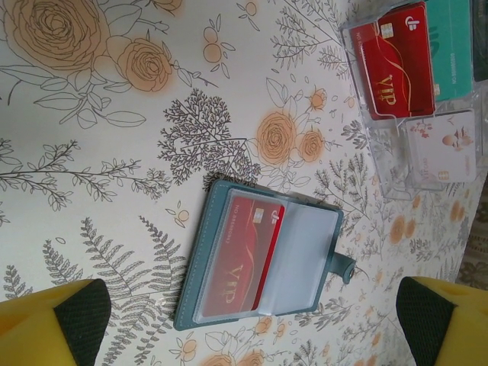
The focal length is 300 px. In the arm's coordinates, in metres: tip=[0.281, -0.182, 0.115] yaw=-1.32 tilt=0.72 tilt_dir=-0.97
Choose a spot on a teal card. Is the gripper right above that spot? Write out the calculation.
Teal card: at (450, 15)
Where the gripper would land: (138, 214)
Gap right in the picture ≈ 0.223 m
Gap up in the picture ≈ 0.127 m
Picture right, in the arm's axes = (cos(yaw), sin(yaw)) = (cos(-1.32), sin(-1.32)) = (0.248, -0.969)
Picture up, in the arm's axes = (-sin(yaw), cos(yaw)) = (0.969, 0.248)
Move = gap right · picture right + gap up · picture up = 0.223 · (0.248, -0.969) + 0.127 · (0.969, 0.248) = (0.178, -0.185) m
Target = tip + move = (0.281, -0.182) + (0.178, -0.185) = (0.459, -0.367) m
Distance to move = √(0.178² + (-0.185)²) = 0.257 m
Lined up (within 0.02 m)? 0.257 ≥ 0.02, so no
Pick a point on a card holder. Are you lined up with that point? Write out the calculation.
Card holder: at (263, 257)
Where the gripper would land: (138, 214)
Gap right in the picture ≈ 0.087 m
Gap up in the picture ≈ -0.051 m
Picture right, in the arm's axes = (cos(yaw), sin(yaw)) = (cos(-1.32), sin(-1.32)) = (0.248, -0.969)
Picture up, in the arm's axes = (-sin(yaw), cos(yaw)) = (0.969, 0.248)
Move = gap right · picture right + gap up · picture up = 0.087 · (0.248, -0.969) + (-0.051) · (0.969, 0.248) = (-0.028, -0.097) m
Target = tip + move = (0.281, -0.182) + (-0.028, -0.097) = (0.253, -0.279) m
Distance to move = √((-0.028)² + (-0.097)²) = 0.101 m
Lined up (within 0.02 m)? 0.101 ≥ 0.02, so no
